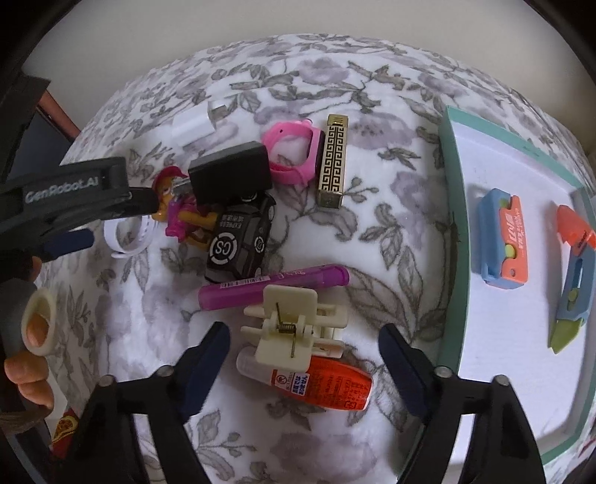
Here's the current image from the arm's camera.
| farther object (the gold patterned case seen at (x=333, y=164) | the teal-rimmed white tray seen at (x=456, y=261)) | gold patterned case |
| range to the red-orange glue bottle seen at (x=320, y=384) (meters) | 0.10 |
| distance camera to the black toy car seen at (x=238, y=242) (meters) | 0.13 |
